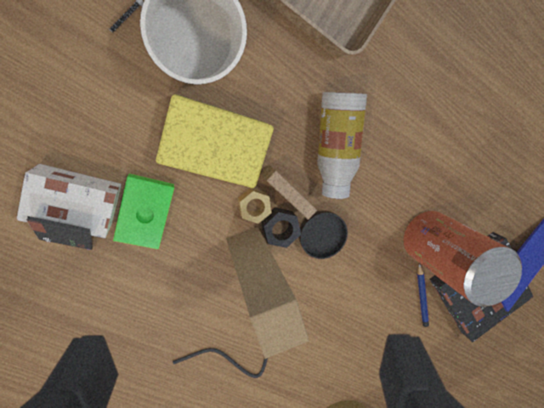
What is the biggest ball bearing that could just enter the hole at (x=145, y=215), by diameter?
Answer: around 2 centimeters
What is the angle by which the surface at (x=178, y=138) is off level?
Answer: around 0 deg
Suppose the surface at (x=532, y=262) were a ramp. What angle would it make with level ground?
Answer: around 16 deg
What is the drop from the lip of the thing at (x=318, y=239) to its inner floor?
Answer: around 1 centimeter
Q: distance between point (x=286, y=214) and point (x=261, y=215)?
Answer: around 3 centimeters
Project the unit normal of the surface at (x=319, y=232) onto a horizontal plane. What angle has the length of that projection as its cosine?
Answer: around 90 deg
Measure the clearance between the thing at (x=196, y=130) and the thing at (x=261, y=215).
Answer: around 1 centimeter
